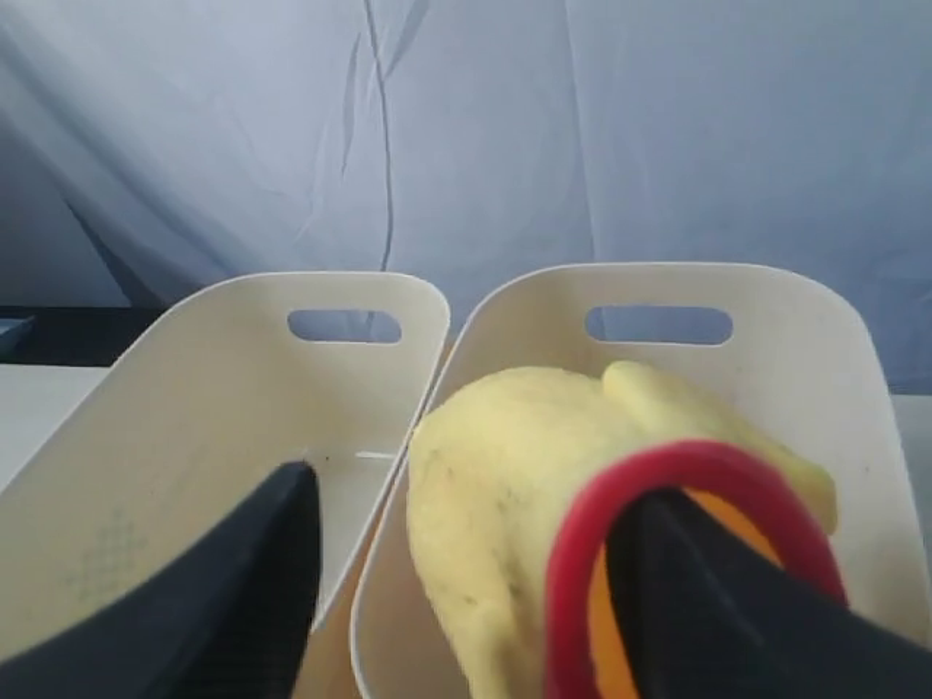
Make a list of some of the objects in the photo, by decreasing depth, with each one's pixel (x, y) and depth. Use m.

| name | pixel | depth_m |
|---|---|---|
| beige plastic bin | [219, 392] | 0.449 |
| beige plastic bin | [798, 360] | 0.344 |
| red ring | [730, 474] | 0.104 |

